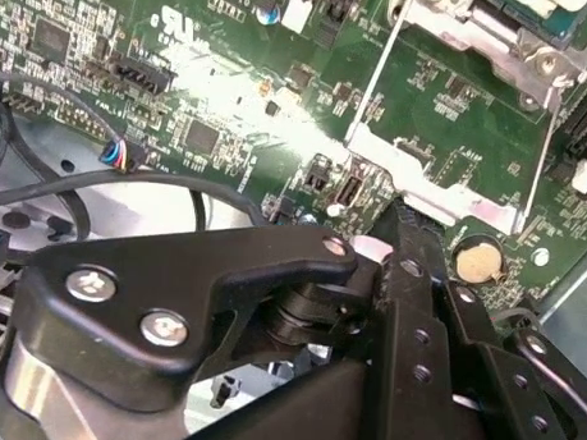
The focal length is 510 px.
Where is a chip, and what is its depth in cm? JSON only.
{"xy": [50, 39], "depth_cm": 17.5}
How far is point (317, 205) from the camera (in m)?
0.209
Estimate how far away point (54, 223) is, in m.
0.232
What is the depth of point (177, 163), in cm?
20.0
